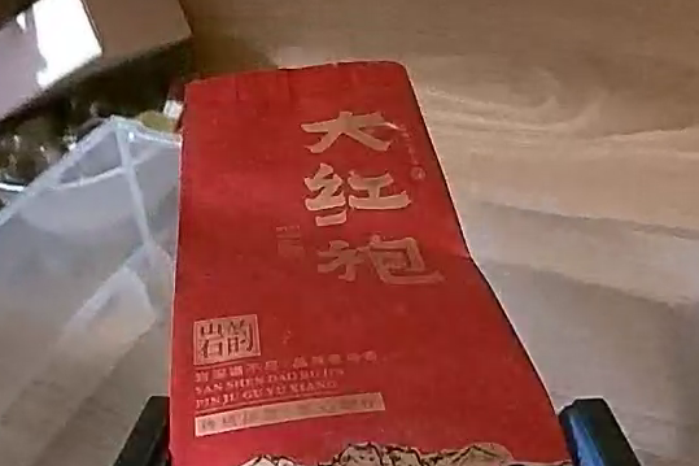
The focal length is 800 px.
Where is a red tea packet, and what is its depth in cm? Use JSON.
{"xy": [367, 439], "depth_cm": 10.1}
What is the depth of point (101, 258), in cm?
29.1
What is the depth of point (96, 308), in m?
0.291
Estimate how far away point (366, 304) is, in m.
0.128
